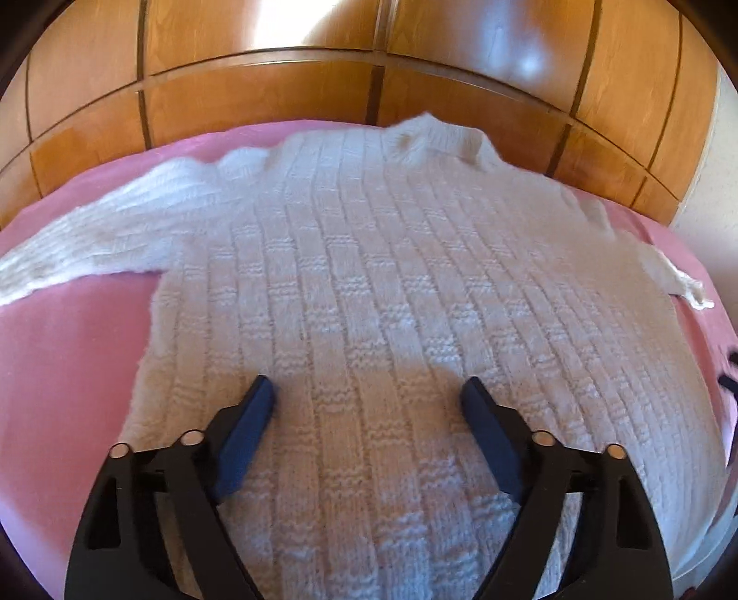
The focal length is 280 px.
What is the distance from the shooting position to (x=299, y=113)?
1.122 ft

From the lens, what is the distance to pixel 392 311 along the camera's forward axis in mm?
137

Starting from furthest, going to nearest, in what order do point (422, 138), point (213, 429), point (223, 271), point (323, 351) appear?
point (422, 138), point (223, 271), point (323, 351), point (213, 429)

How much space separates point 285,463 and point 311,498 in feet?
0.055

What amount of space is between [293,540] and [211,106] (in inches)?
19.38

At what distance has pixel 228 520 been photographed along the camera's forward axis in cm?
7.2

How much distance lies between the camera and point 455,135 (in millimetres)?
265

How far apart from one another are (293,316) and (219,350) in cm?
3.9

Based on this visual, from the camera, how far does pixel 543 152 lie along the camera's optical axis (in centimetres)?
41.6

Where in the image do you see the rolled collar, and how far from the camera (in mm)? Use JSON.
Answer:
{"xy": [438, 139], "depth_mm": 262}

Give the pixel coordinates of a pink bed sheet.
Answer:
(69,369)

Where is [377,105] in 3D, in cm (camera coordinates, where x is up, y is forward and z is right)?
(30.0, 34.8, 1.3)

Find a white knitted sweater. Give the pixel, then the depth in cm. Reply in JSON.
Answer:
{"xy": [378, 296], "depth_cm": 14.2}

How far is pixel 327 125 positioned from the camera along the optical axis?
1.074 feet

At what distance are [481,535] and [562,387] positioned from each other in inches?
3.28

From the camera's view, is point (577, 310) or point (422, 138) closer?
point (577, 310)

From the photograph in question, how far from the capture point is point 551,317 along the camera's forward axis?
0.481 feet

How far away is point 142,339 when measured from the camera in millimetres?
118

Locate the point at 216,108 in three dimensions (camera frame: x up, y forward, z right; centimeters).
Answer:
(29.6, 30.3, -23.0)

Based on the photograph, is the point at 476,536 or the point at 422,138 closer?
the point at 476,536
